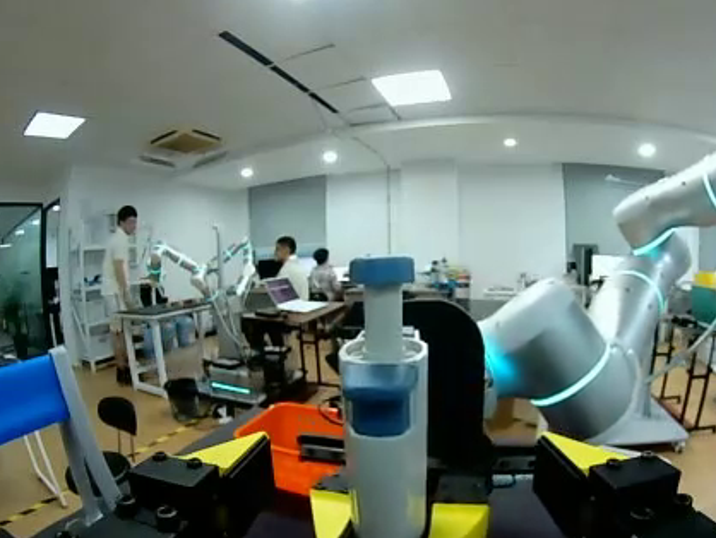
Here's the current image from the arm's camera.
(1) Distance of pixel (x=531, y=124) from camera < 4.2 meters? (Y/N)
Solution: Y
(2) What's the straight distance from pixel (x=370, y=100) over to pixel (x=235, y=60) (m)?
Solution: roughly 1.42 meters
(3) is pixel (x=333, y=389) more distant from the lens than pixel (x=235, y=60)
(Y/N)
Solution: Y
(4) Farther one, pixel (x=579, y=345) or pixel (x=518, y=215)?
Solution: pixel (x=518, y=215)
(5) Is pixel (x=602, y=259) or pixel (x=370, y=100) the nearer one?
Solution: pixel (x=370, y=100)
